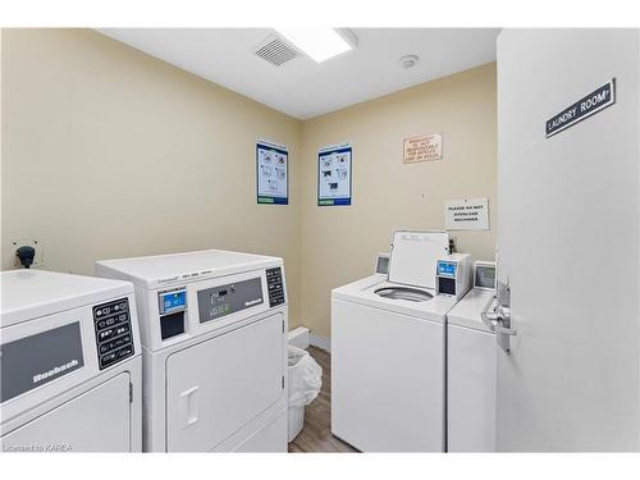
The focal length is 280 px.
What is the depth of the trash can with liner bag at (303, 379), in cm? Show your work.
Edge pixels: (303, 349), (304, 406)
True span ≈ 34.7 cm
Span in the image = √((304 − 303)² + (406 − 349)²) = 57 px
Distance = focal length × true span ÷ span in the image = 280 × 34.7 ÷ 57 = 170.5 cm
